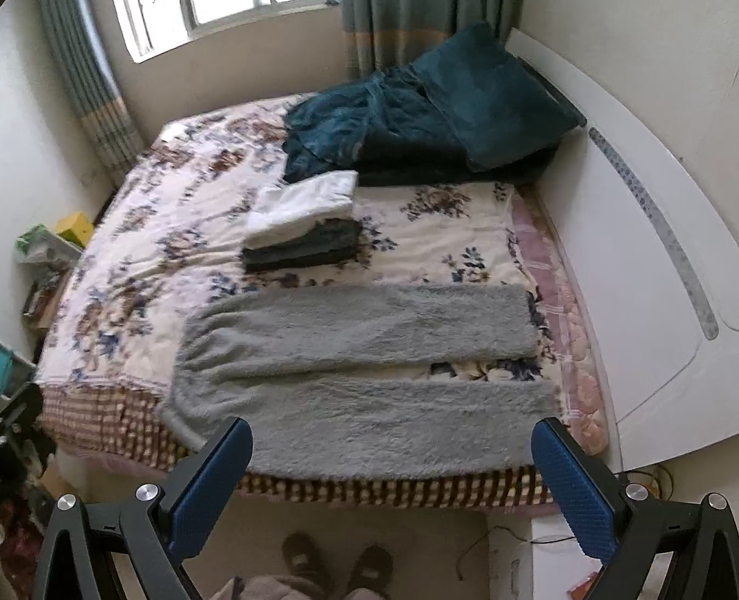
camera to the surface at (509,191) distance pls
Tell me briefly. Approximately 1091 millimetres.
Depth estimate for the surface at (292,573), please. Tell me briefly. Roughly 822 millimetres from the viewpoint.
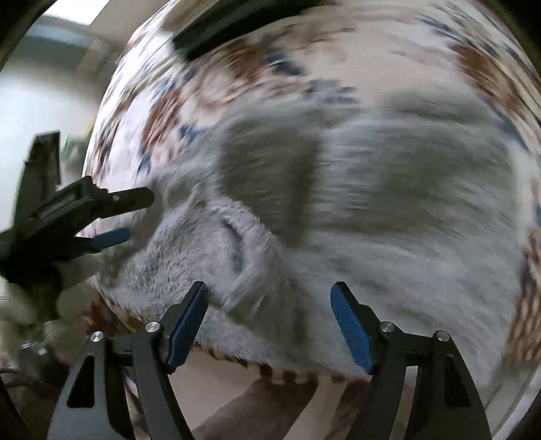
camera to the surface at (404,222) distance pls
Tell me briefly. Approximately 134 millimetres.
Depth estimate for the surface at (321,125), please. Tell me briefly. Roughly 174 millimetres from the viewpoint.
